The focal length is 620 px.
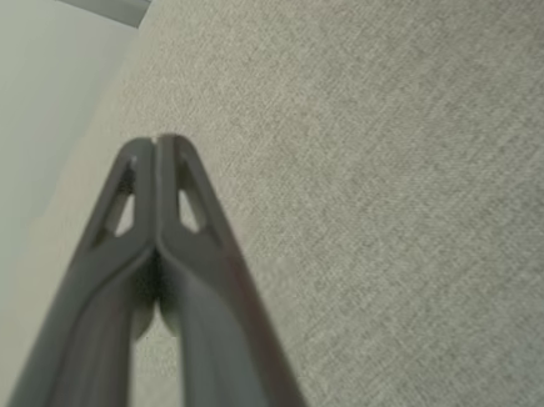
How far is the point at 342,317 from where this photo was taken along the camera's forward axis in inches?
7.95

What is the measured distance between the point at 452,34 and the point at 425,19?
0.47 inches

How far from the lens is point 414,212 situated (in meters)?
0.188

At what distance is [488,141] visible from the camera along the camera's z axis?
0.569 feet

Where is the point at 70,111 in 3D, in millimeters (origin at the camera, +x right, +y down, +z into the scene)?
(-245, -109, 723)

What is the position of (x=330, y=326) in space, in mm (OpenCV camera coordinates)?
(17, 37, 204)

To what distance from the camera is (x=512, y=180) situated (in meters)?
0.168

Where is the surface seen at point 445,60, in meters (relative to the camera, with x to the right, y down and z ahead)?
(0.049, -0.041, 0.187)

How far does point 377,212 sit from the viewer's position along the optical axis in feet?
0.649

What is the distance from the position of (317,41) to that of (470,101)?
0.071 meters

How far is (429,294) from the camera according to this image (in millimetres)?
181

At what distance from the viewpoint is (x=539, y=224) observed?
0.162 metres

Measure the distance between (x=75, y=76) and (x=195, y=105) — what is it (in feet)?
1.505

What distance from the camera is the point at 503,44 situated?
6.85 inches

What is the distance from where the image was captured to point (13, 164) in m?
0.733

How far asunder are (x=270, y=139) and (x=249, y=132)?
0.048 ft
